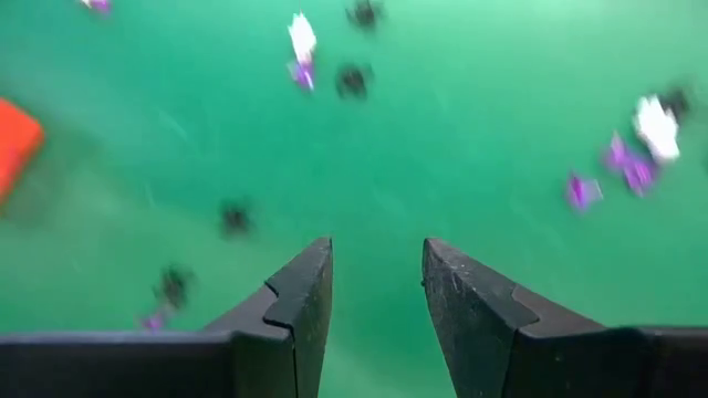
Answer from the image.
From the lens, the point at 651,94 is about 24.4 centimetres away.
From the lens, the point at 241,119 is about 29.7 centimetres away.
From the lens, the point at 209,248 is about 27.3 centimetres away.
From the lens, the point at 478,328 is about 7.1 centimetres away.
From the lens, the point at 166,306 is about 26.6 centimetres away.
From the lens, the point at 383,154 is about 26.8 centimetres away.
